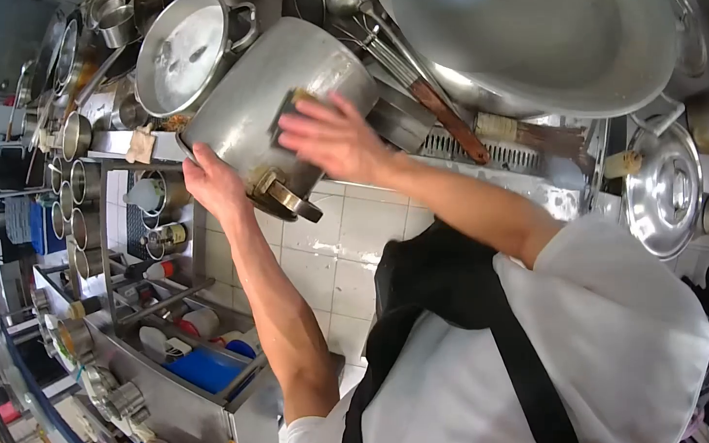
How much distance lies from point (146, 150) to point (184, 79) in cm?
35.9

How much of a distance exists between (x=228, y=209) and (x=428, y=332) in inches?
10.68

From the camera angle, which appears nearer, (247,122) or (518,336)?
(518,336)

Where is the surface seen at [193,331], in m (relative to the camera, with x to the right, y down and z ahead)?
(-0.816, 0.567, 1.308)

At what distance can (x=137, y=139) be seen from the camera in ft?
2.380

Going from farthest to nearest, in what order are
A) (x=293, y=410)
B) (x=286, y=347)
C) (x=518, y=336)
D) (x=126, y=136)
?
(x=126, y=136), (x=286, y=347), (x=293, y=410), (x=518, y=336)

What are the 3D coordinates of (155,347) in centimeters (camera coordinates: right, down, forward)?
(-91.6, 59.1, 108.2)

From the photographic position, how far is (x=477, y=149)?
0.547m

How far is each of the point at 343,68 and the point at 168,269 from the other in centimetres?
153.0

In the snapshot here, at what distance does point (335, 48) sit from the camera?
14.80 inches

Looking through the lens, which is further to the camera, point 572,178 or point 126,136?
point 126,136

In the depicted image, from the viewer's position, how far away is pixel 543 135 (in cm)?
52.3

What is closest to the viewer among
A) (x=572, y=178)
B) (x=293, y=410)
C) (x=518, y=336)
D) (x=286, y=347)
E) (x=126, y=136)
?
(x=518, y=336)

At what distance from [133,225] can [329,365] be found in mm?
2251

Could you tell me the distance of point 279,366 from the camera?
1.150 ft

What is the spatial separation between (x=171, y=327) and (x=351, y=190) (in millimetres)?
1125

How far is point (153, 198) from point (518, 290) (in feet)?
4.838

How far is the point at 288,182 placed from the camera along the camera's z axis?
1.376 ft

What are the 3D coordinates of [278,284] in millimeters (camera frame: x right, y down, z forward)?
(-94, 79, 361)

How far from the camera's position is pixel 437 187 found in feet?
1.289

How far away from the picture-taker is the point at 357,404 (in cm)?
27.7

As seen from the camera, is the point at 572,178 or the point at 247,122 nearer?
the point at 247,122

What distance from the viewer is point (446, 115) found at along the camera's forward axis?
0.535 meters
